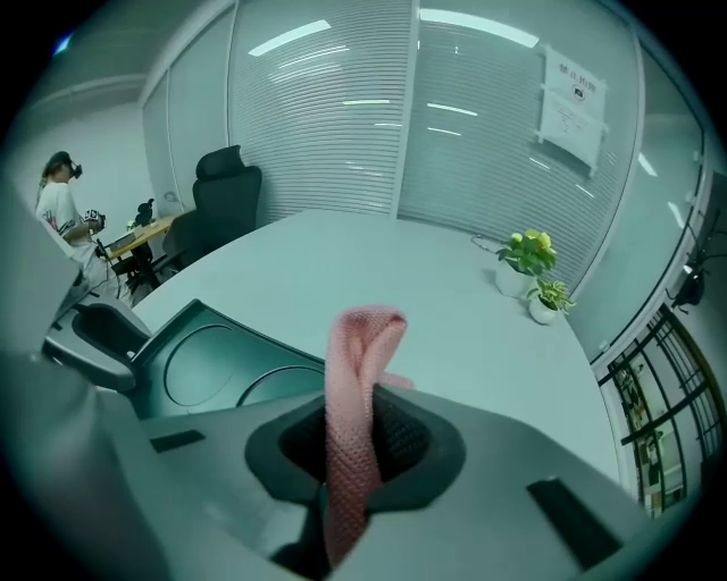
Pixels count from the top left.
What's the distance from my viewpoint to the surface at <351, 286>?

306 millimetres from the camera.

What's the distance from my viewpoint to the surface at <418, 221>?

707 millimetres from the camera.

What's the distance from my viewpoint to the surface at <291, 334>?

217 millimetres from the camera.

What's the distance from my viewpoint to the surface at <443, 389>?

169 millimetres from the camera.

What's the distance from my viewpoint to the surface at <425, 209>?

665 millimetres from the camera.

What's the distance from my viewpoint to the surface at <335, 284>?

308 millimetres from the camera.

